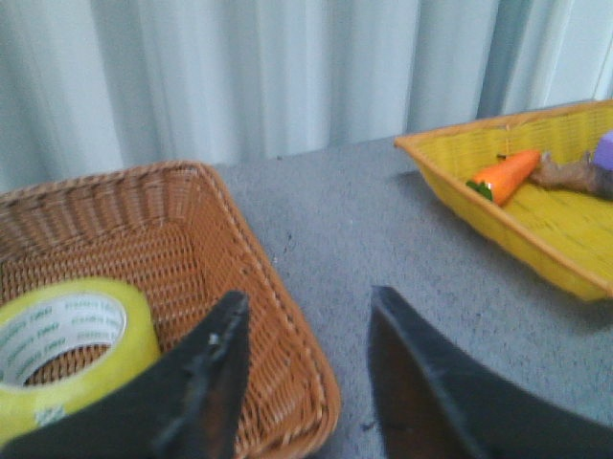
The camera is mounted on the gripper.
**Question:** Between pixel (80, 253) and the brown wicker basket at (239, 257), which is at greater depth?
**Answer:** pixel (80, 253)

